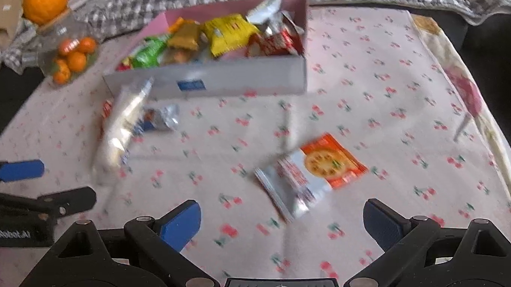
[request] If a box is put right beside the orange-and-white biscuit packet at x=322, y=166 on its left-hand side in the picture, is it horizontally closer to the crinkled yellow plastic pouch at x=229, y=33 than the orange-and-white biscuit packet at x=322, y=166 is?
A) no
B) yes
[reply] B)
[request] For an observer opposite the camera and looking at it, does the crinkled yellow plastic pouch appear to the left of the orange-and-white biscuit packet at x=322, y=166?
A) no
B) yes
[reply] A)
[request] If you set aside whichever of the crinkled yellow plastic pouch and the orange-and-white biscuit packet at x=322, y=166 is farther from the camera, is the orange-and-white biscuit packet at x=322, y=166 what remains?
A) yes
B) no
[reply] A)
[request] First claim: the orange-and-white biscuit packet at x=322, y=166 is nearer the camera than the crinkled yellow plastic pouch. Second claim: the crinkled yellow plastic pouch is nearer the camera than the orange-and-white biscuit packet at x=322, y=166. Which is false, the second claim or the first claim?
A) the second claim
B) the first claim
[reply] A)
